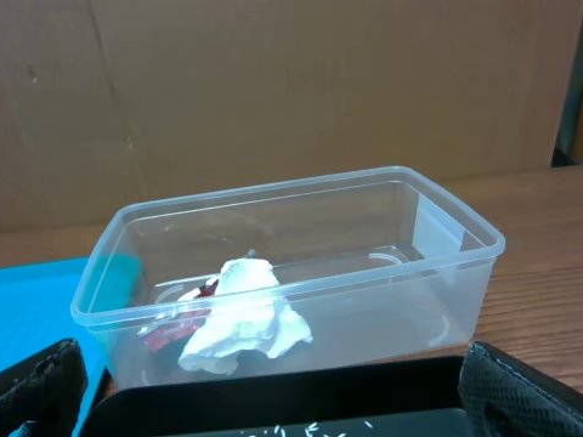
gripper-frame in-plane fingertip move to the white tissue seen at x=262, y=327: left 0.7 cm, down 12.2 cm
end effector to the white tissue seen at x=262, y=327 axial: 15.7 cm
